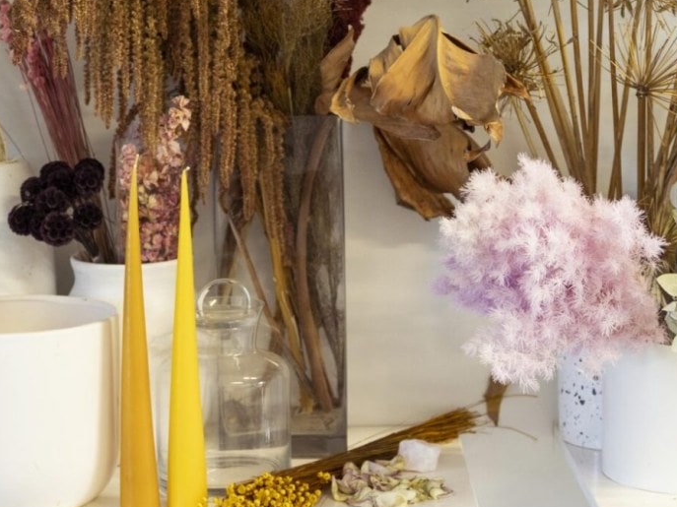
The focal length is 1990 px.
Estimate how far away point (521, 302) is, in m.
1.529
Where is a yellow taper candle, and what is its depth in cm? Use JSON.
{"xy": [186, 380], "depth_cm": 157.4}
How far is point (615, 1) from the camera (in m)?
1.703
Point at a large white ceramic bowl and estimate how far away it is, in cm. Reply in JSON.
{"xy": [7, 405], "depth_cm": 154.4}
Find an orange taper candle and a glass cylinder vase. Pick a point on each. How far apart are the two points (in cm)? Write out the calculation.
Orange taper candle: pixel (134, 390), depth ~ 156.1 cm
Glass cylinder vase: pixel (301, 275), depth ~ 166.2 cm
Difference across the image ~ 15.2 cm
Depth difference = 166.2 - 156.1 = 10.1 cm
Straight-line distance = sqrt(difference across the image**2 + depth difference**2) = sqrt(15.2**2 + 10.1**2) = 18.2 cm
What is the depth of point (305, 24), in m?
1.604
